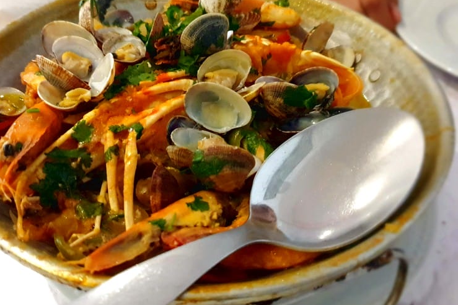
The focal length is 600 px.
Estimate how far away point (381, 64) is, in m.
0.356
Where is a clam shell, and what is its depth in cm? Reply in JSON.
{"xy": [216, 107], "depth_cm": 31.7}
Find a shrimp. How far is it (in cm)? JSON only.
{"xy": [19, 150], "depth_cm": 30.7}
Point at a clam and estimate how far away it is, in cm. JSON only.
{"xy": [297, 100], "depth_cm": 30.8}
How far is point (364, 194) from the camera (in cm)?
28.5
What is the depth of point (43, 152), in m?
0.308
